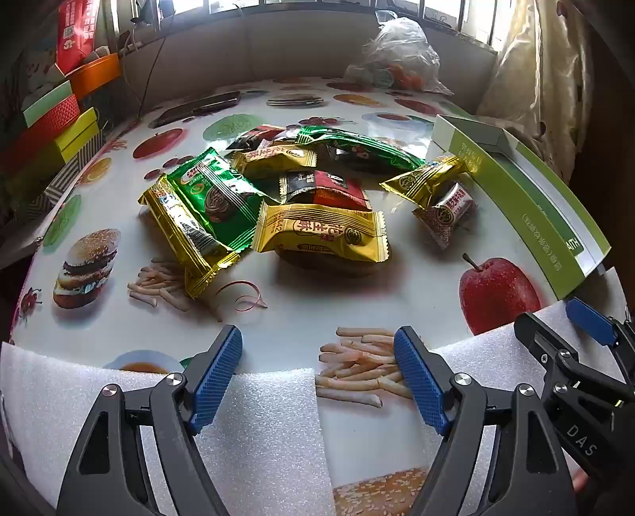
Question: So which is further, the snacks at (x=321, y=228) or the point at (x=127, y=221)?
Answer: the point at (x=127, y=221)

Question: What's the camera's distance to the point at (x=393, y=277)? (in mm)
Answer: ~142 millimeters

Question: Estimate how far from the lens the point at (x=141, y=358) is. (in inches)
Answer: ~4.3 inches

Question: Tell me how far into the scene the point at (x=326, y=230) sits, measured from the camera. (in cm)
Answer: ~13.7 centimeters

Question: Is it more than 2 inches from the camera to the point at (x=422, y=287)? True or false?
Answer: true

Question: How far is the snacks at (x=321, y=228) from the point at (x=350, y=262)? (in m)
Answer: ~0.028 meters

